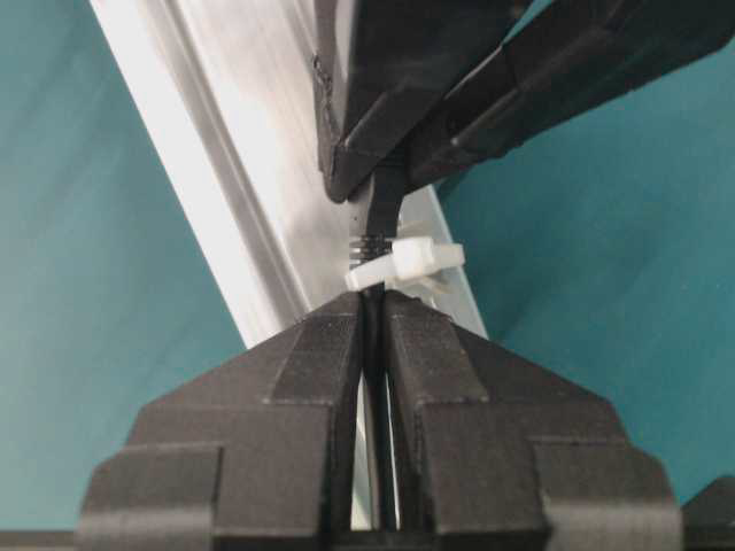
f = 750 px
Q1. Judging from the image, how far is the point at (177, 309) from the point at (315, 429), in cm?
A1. ~14 cm

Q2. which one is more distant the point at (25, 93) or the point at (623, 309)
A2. The point at (623, 309)

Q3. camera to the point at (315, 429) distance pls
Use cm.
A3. ~9 cm

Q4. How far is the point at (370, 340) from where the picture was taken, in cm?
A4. ~14 cm

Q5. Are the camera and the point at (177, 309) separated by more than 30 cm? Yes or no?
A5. No

